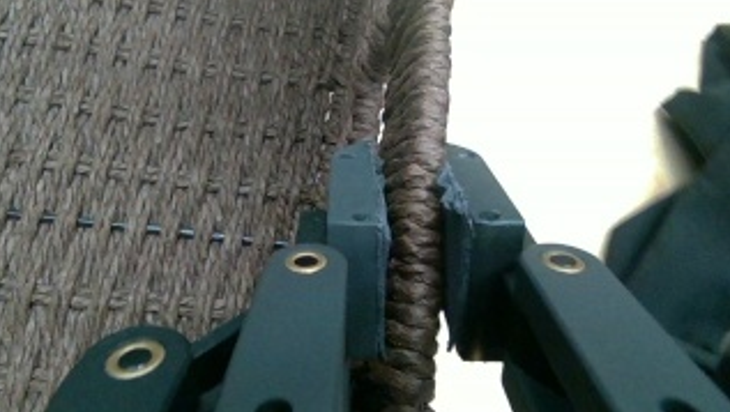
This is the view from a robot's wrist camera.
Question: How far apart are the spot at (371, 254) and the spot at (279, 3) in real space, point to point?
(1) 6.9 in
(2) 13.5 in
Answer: 1

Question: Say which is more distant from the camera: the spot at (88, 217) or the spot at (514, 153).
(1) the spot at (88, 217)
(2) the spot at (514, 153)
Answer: 2

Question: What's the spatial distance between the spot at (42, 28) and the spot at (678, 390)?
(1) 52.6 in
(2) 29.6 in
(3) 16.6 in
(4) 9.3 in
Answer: 4

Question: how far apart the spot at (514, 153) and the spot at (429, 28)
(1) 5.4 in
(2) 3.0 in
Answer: 1

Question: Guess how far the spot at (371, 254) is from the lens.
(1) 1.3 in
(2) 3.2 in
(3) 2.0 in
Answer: 2

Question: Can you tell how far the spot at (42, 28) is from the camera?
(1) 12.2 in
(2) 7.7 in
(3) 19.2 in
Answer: 2

